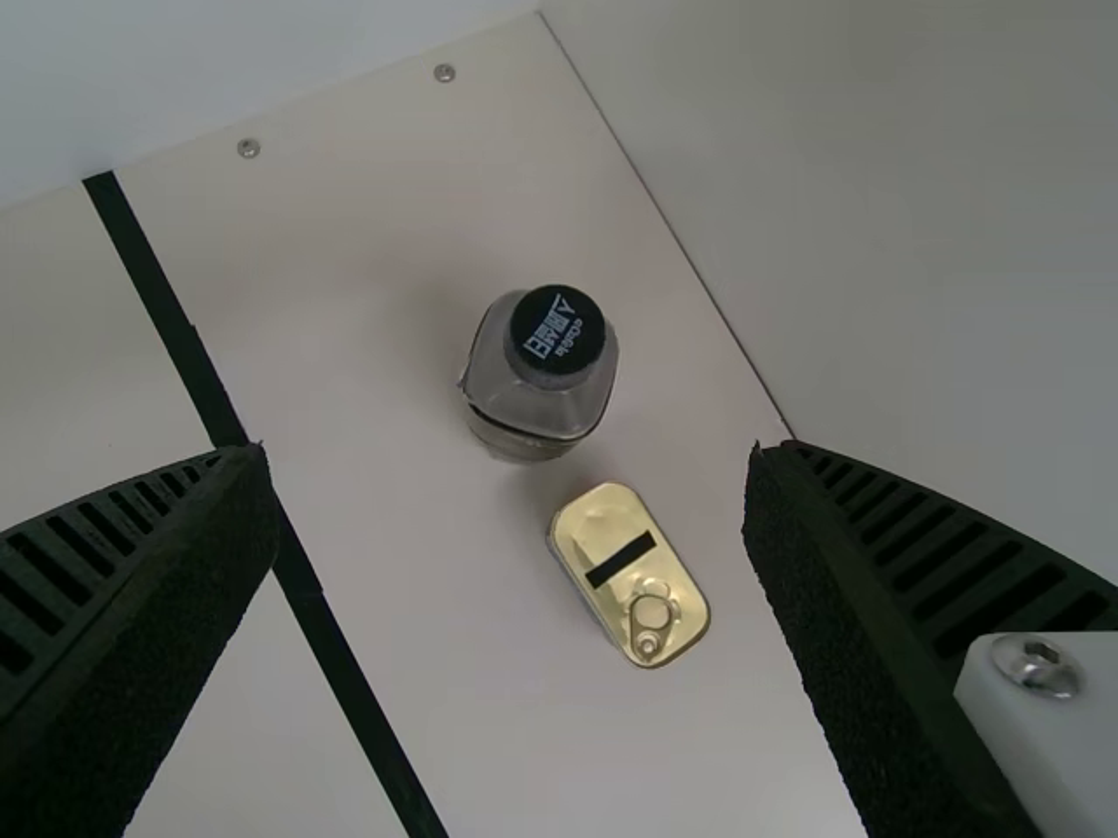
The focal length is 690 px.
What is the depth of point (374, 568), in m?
0.397
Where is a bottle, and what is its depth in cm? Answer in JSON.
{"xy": [542, 367], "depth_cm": 26.5}
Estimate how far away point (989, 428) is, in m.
0.311
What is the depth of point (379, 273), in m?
0.434
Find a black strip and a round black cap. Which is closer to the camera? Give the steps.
Black strip: at (641, 542), depth ~ 37.6 cm
Round black cap: at (556, 330), depth ~ 26.8 cm
Depths: 26.8 < 37.6
Closer: round black cap
